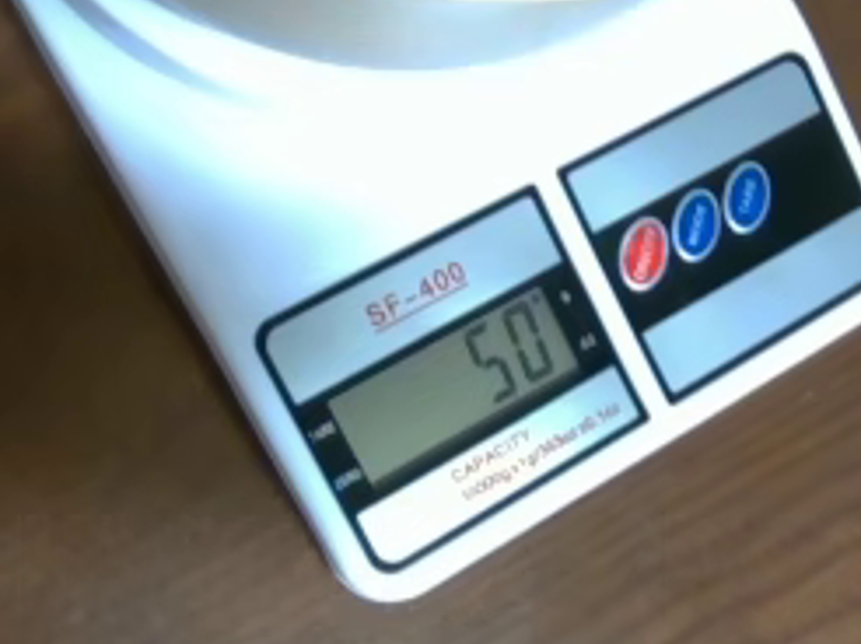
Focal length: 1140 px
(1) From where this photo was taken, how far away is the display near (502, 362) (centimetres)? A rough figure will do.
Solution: Roughly 23 cm from the viewpoint.
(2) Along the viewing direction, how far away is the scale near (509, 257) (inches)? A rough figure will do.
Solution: That's 9 in.
